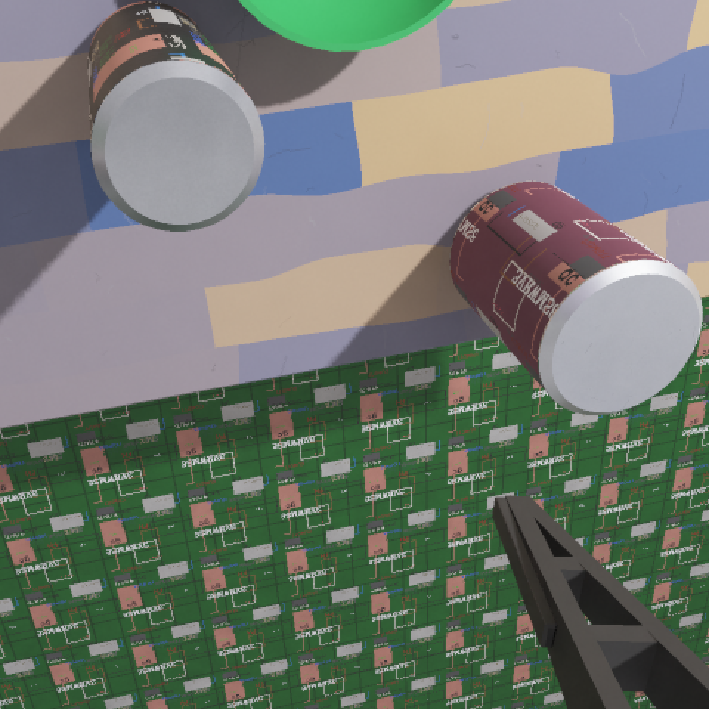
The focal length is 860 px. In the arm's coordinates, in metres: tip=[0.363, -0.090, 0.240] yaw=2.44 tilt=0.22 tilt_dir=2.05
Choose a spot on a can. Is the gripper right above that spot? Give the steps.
Can: at (169, 121)
Where the gripper would land: (140, 132)
Gap right in the picture ≈ 0.003 m
Gap up in the picture ≈ 0.038 m
Picture right, in the arm's axes = (cos(yaw), sin(yaw)) = (cos(2.44), sin(2.44)) = (-0.764, 0.645)
Picture up, in the arm's axes = (-sin(yaw), cos(yaw)) = (-0.645, -0.764)
Move = gap right × picture right + gap up × picture up = 0.003 × (-0.764, 0.645) + 0.038 × (-0.645, -0.764) = (-0.027, -0.027) m
Target = tip + move = (0.363, -0.090) + (-0.027, -0.027) = (0.336, -0.117) m
Length of the move = √((-0.027)² + (-0.027)²) = 0.038 m
Lined up (within 0.02 m)? 0.038 ≥ 0.02, so no
